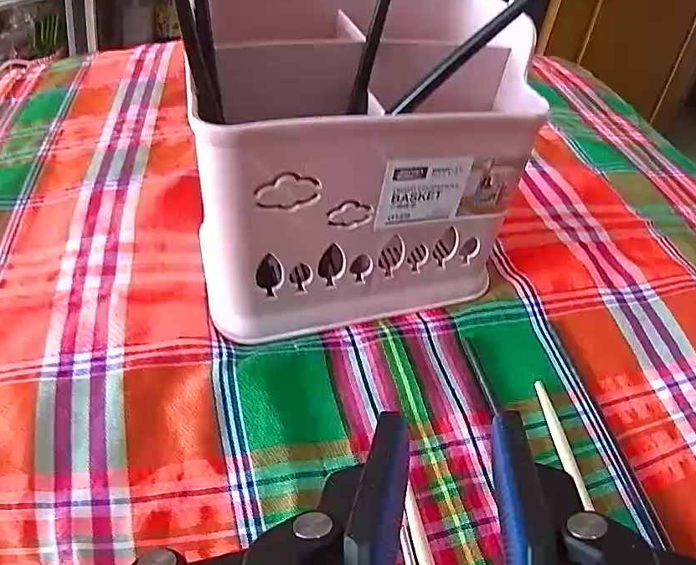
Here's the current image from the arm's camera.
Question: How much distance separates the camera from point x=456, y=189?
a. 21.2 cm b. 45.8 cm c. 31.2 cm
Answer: a

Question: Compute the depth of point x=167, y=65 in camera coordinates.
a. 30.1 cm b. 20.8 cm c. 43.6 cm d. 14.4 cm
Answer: c

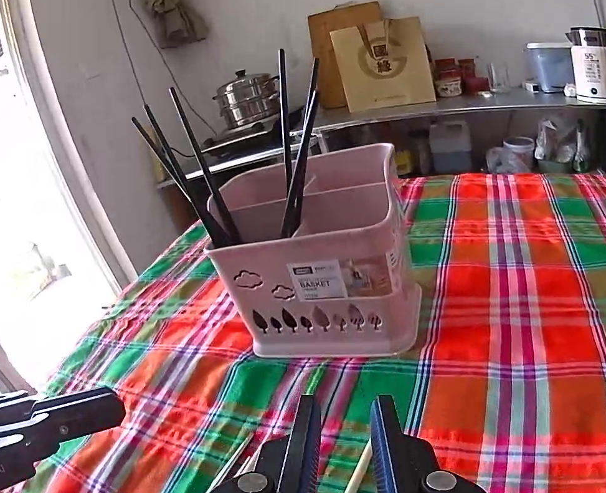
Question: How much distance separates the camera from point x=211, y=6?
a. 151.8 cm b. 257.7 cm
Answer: a

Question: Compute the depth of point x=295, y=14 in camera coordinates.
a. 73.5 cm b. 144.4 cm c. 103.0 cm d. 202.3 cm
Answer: b

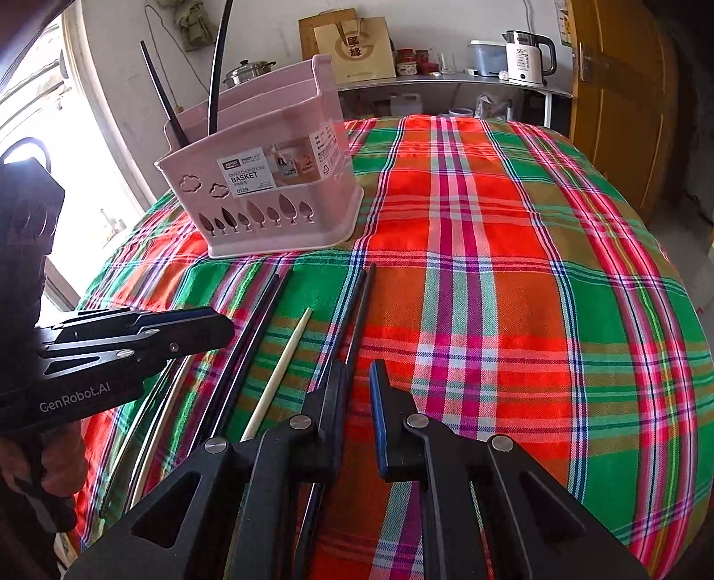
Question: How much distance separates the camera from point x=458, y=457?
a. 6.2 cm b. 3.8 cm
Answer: a

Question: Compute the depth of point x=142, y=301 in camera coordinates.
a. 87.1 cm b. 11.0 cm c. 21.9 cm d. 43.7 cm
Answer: c

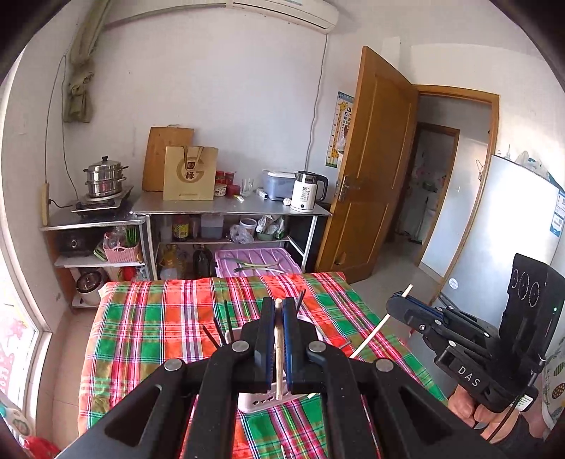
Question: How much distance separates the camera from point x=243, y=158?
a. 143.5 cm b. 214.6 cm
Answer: a

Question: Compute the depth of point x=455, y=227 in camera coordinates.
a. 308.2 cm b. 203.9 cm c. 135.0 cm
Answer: b

